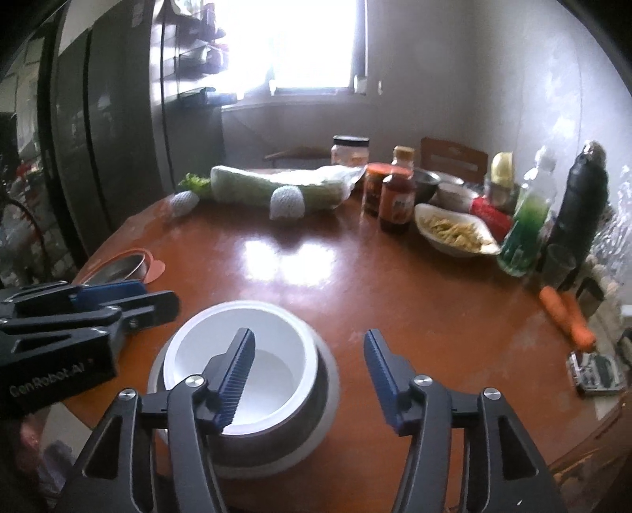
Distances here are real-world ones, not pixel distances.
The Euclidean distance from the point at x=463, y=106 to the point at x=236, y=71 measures 1409 millimetres.
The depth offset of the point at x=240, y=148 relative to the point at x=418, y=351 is 1100 millimetres.
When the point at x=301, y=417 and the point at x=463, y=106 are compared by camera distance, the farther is the point at x=463, y=106.
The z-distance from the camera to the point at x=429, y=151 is 1060 millimetres.
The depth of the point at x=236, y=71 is 1082 millimetres.
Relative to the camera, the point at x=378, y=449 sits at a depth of 149 millimetres.
